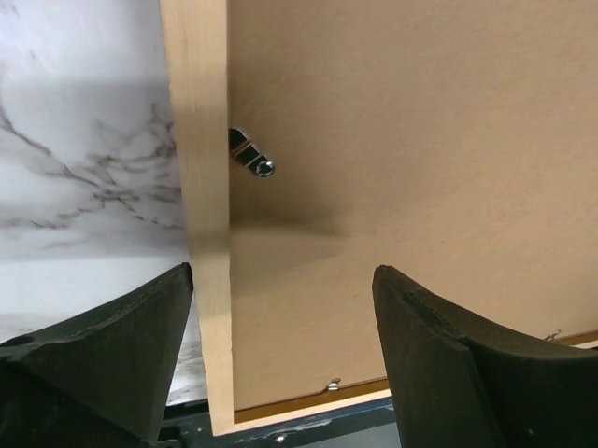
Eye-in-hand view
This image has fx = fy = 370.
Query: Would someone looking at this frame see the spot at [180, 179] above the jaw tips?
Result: Yes
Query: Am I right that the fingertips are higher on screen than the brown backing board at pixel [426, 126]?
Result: No
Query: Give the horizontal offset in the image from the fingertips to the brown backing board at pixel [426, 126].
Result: 55 millimetres right
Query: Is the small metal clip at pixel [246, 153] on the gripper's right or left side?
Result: Left
